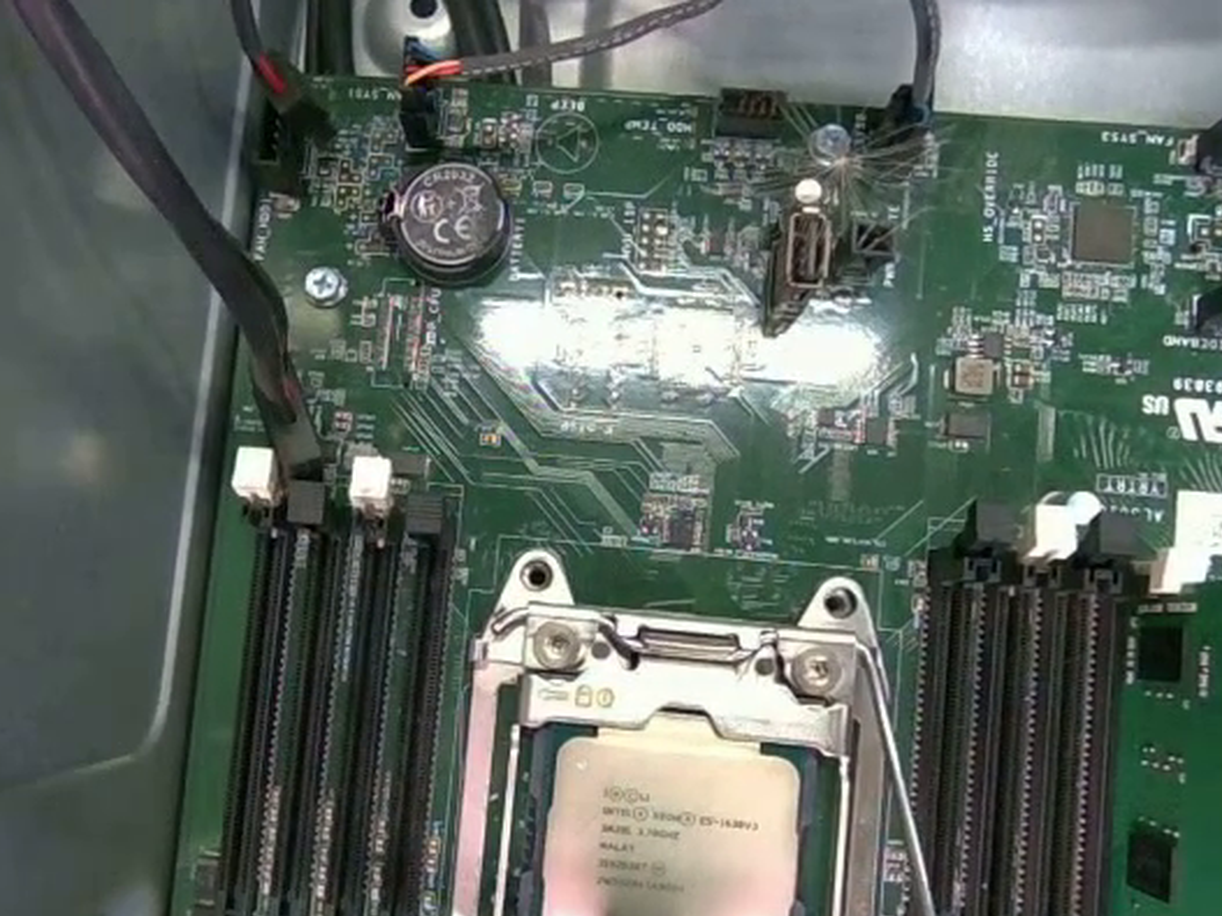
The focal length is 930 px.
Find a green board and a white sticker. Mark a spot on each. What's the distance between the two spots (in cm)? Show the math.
Green board: pixel (599, 400), depth ≈ 17.4 cm
White sticker: pixel (1211, 522), depth ≈ 16.6 cm
Gap across the image ≈ 11.4 cm
Depth gap = 17.4 − 16.6 = 0.8 cm
Straight-line distance = √(gap across the image² + depth gap²) = √(11.4² + 0.8²) = 11.4 cm
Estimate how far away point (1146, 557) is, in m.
0.164
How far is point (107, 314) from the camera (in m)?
0.138
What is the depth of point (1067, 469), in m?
0.169
